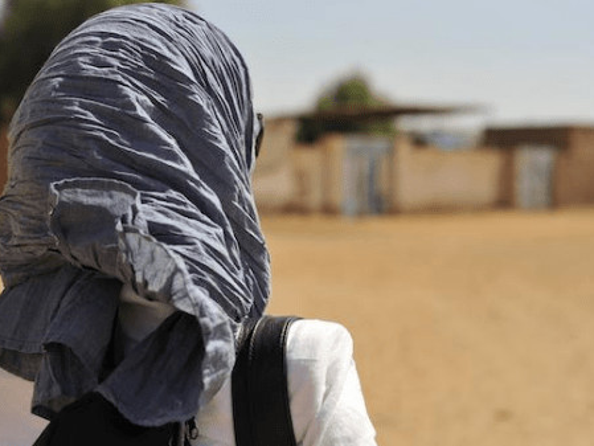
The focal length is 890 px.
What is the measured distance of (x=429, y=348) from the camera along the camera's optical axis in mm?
7682

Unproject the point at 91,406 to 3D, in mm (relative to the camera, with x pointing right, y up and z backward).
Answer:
(-250, -225, -1095)

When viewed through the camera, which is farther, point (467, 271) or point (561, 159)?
point (561, 159)

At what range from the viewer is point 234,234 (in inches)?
48.0

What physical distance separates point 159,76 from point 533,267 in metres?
11.6

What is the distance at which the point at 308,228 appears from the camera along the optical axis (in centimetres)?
1791

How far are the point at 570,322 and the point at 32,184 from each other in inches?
327

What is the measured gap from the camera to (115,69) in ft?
3.88

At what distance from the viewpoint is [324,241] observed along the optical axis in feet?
49.4

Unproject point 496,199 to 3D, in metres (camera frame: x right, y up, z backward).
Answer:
(5.79, 0.69, -25.73)

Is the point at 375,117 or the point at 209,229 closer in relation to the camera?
the point at 209,229

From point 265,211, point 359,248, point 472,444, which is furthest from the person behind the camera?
point 265,211

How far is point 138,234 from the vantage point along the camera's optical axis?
1065 mm

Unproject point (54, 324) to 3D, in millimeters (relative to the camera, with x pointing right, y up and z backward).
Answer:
(-308, -130, -1143)

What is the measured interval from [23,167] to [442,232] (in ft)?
56.2

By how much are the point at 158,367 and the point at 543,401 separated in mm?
5624

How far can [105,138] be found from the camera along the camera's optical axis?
1.15 metres

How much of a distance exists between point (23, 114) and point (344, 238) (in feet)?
48.1

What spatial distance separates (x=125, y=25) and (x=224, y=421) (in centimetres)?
55

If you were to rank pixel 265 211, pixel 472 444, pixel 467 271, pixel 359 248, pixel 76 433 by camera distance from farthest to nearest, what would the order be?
pixel 265 211 → pixel 359 248 → pixel 467 271 → pixel 472 444 → pixel 76 433

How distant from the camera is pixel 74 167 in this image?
1157mm

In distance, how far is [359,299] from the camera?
366 inches

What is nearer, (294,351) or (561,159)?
(294,351)
